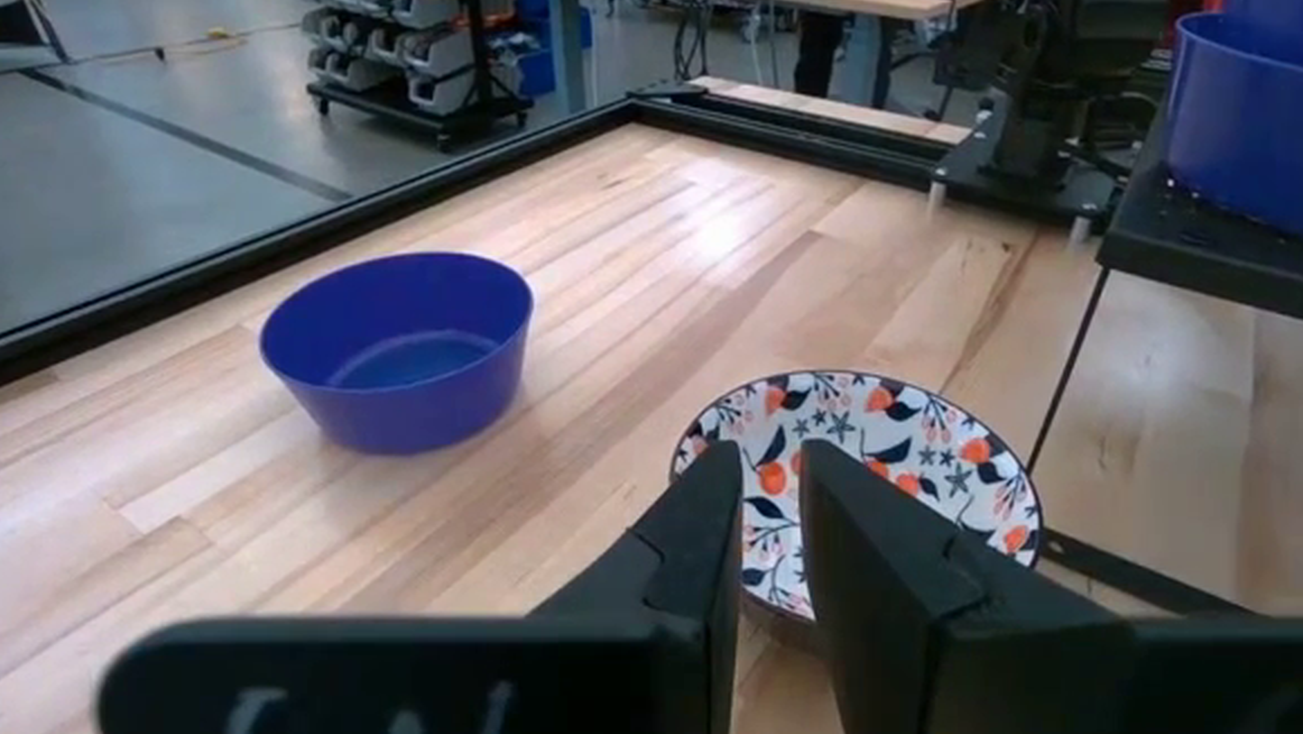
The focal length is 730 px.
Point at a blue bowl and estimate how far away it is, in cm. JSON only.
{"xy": [391, 344], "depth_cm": 38.4}
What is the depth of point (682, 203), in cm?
55.5
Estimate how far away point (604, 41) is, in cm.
354.5
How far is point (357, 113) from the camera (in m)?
3.38
